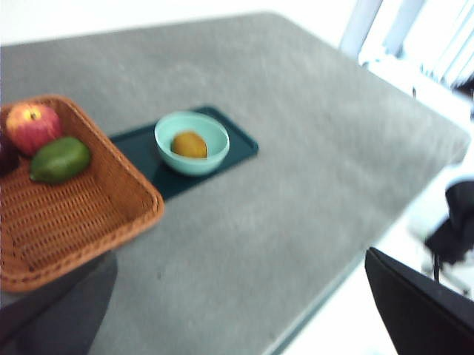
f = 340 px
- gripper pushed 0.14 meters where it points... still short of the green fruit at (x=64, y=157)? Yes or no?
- Yes.
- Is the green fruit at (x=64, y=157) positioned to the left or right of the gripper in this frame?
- Left.
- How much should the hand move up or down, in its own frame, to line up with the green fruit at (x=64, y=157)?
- Down 0.062 meters.
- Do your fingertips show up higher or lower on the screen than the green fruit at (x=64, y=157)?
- Lower.
